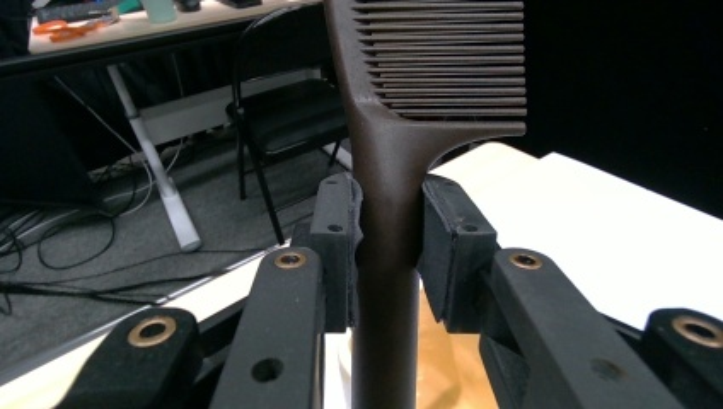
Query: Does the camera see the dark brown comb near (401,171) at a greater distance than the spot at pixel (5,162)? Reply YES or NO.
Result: NO
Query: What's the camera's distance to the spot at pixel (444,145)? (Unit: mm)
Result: roughly 98 mm
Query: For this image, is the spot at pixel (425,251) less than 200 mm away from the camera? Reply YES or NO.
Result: YES
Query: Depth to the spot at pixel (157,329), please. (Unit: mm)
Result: roughly 61 mm
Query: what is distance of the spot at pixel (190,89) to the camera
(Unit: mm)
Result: roughly 1704 mm
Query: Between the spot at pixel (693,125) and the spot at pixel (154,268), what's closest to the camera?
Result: the spot at pixel (693,125)
